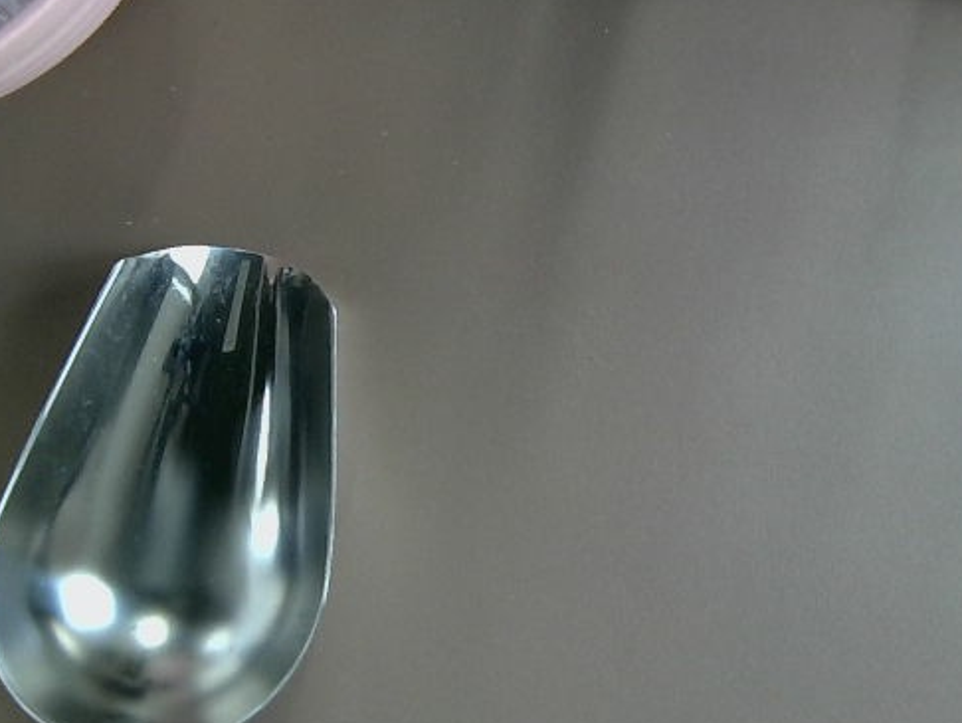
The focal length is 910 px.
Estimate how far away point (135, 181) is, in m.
0.303
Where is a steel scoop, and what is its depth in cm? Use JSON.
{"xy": [159, 547], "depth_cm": 27.5}
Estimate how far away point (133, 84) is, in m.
0.304
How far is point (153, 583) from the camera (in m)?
0.275
